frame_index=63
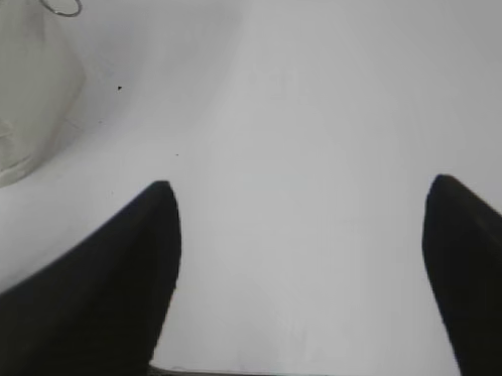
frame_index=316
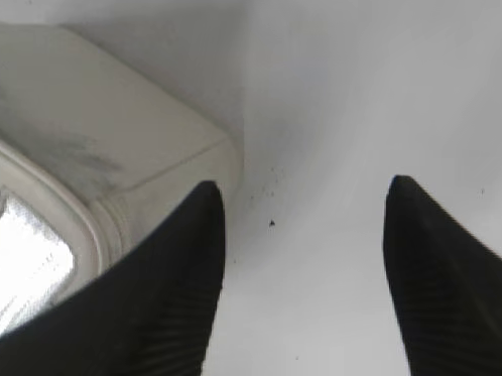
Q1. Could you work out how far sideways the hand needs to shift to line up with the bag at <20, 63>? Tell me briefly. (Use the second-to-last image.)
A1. Maybe 182 millimeters to the left.

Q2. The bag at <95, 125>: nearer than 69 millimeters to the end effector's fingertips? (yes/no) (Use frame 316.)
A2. No

